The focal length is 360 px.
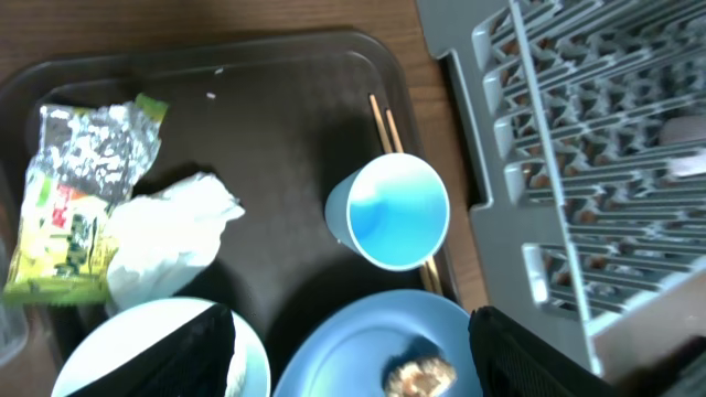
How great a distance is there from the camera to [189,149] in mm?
268

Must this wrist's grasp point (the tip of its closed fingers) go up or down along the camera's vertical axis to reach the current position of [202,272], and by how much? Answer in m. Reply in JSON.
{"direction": "down", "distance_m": 0.021}

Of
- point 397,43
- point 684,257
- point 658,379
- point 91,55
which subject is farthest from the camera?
point 658,379

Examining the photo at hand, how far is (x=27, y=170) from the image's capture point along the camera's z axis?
0.230 metres

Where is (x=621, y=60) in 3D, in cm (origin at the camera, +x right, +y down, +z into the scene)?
(32.1, -16.8, 42.9)

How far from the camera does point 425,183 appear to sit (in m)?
0.254

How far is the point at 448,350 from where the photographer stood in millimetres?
328

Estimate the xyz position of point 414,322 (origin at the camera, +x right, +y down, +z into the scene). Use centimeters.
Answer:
(5.2, 10.9, 31.7)

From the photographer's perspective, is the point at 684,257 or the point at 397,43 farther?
the point at 684,257

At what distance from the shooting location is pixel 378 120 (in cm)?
32.2

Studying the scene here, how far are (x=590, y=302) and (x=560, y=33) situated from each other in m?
0.290

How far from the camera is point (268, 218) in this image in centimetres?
28.6

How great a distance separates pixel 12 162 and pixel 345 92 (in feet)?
0.786

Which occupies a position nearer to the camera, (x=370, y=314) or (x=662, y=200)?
(x=370, y=314)

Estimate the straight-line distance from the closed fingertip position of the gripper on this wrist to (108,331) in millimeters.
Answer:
187

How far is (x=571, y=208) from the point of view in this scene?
1.316 ft

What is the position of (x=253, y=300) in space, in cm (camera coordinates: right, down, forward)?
(-8.0, 7.9, 27.9)

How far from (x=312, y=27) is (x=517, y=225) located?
0.816 feet

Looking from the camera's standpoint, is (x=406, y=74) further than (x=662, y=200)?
No

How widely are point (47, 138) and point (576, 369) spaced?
11.20 inches

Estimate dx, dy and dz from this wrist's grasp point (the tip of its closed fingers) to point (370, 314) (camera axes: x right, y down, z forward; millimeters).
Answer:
(13, 61, 199)

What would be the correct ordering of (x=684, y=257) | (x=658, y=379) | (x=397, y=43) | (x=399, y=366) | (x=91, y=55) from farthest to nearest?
(x=658, y=379), (x=684, y=257), (x=397, y=43), (x=399, y=366), (x=91, y=55)

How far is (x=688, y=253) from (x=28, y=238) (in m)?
0.630

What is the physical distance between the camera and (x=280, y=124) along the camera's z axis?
0.963 ft

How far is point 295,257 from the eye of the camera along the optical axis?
0.960 feet

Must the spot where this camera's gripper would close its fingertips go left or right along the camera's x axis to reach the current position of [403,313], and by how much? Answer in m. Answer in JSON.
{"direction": "right", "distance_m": 0.041}

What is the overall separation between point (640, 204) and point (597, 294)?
0.427ft
